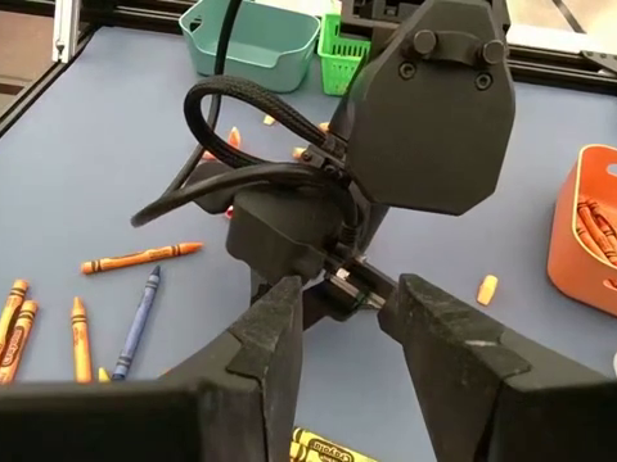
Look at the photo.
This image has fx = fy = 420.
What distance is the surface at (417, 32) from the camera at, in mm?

137 millimeters

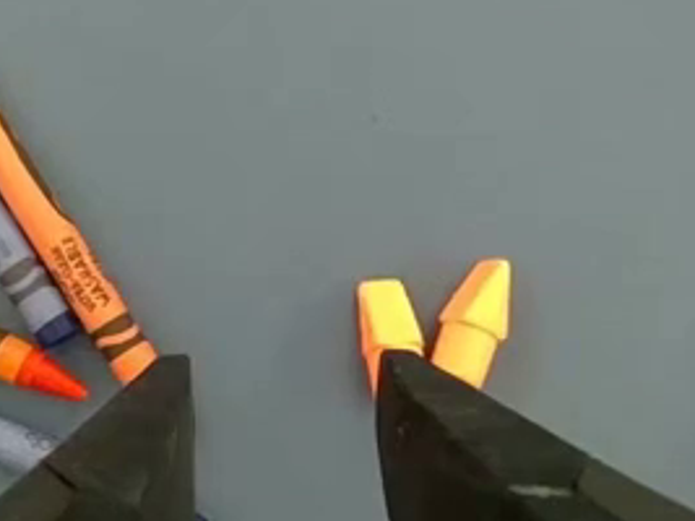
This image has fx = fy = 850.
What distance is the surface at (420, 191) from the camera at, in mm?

171 millimeters

